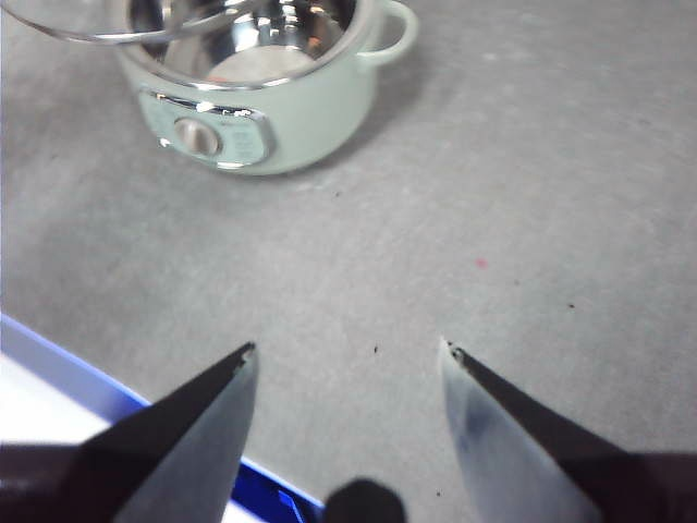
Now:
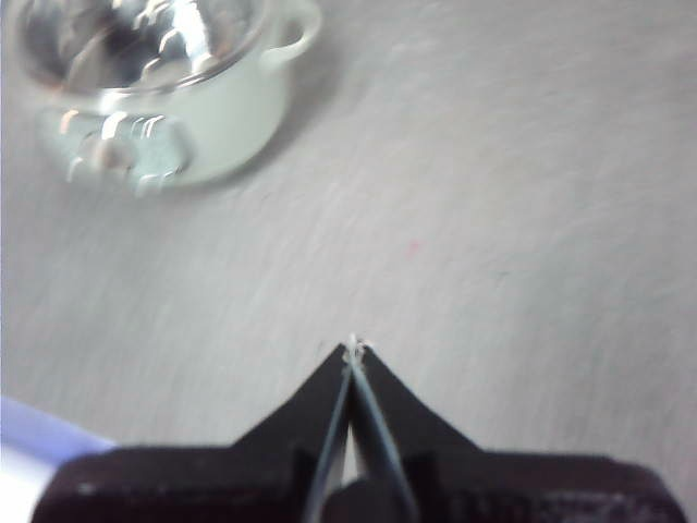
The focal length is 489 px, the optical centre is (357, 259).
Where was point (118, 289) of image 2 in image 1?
[188, 267]
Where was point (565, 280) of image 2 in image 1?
[635, 321]
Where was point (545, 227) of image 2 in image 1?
[620, 262]
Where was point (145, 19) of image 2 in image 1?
[243, 4]
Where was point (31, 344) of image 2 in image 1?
[103, 309]
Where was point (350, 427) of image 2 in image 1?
on the gripper
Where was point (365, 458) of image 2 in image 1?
on the gripper
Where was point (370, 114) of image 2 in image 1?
[451, 123]
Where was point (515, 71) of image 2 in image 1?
[609, 94]
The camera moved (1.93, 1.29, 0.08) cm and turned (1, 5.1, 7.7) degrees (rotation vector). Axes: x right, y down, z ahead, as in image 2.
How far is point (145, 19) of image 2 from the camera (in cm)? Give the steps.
Match in image 1: (243, 4)
Lens distortion: small
With the camera's turn undone = (243, 4) rotated by (-1, -5.1, -7.7) degrees = (164, 29)
Disparity in x = 164 − 145 = 19 px
Pixels from centre = 164 − 357 = -193 px
Depth = (focal length × move right − pixels from centre × move ahead) / disparity = (489 × 1.93 − (-193) × 0.08) / 19 = (943.77 − (-15.44)) / 19 = 959.21 / 19 = 50.5 cm
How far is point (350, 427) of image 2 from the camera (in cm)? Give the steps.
Match in image 1: it moves with the camera, so can't triangulate
Depth ≈ 12.0 cm
